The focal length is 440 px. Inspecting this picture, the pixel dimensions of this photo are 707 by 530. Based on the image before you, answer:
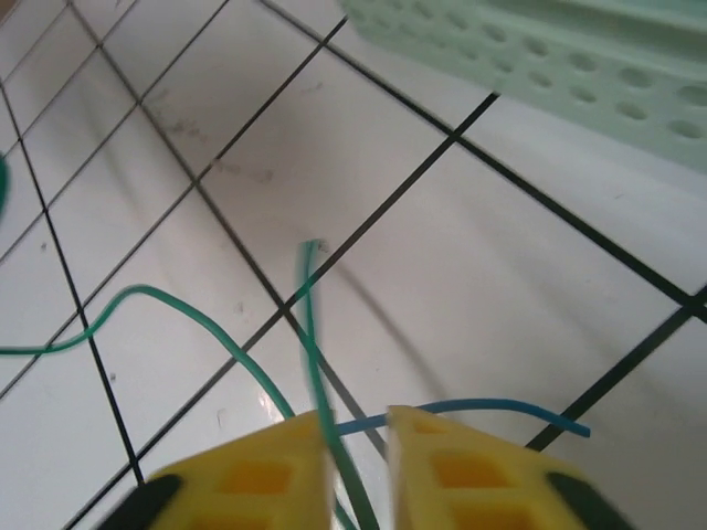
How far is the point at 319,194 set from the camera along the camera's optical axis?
0.643 feet

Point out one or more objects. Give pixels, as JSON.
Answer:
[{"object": "blue cable", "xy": [486, 404]}]

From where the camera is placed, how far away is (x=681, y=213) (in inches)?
5.18

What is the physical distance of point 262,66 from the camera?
24.1 centimetres

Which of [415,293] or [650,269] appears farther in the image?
[415,293]

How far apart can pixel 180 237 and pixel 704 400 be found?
0.728 feet

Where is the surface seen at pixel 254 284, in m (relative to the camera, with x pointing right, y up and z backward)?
(-0.044, -0.007, -0.197)

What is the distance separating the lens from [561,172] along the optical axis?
0.151m

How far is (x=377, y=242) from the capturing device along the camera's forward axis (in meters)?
0.176

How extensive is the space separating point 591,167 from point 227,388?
164 mm

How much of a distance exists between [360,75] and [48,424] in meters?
0.241

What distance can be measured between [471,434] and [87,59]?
40.4 cm

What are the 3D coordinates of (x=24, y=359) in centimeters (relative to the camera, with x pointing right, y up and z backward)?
(-19.4, -5.3, -25.6)

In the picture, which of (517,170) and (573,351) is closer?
(573,351)

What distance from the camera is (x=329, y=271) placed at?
0.594 ft

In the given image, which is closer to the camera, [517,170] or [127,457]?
[517,170]

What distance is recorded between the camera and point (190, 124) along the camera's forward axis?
10.03 inches

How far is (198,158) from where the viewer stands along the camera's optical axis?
0.792ft
